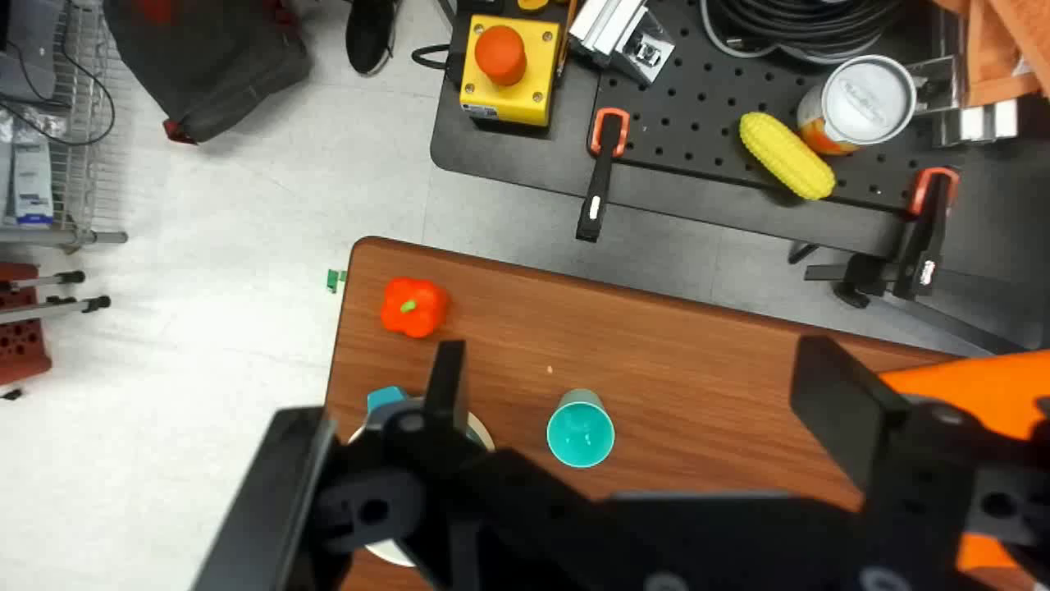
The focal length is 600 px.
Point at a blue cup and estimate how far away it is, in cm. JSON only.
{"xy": [581, 436], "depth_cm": 45.4}
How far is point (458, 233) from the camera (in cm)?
126.4
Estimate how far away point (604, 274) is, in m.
1.23
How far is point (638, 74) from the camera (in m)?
0.51
